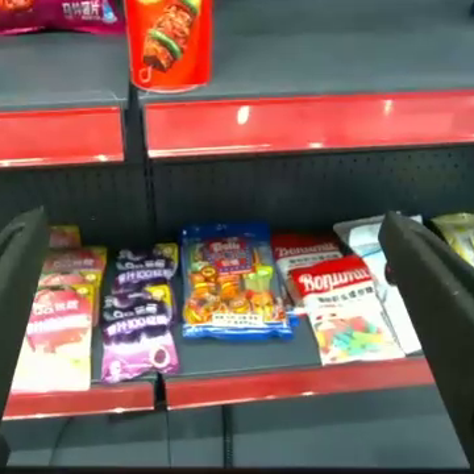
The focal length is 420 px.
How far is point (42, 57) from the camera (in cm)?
39.0
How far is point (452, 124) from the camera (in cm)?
33.5
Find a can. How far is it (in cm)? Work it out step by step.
Pixel: (169, 24)
Edge pixels: (128, 46), (211, 46)
Apparent size = 211 - 128 = 83 px
Physical size ~ 6.3 cm
Distance = focal length * physical size / apparent size = 420 * 6.3 / 83 = 31.9 cm
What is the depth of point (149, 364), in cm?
59.3
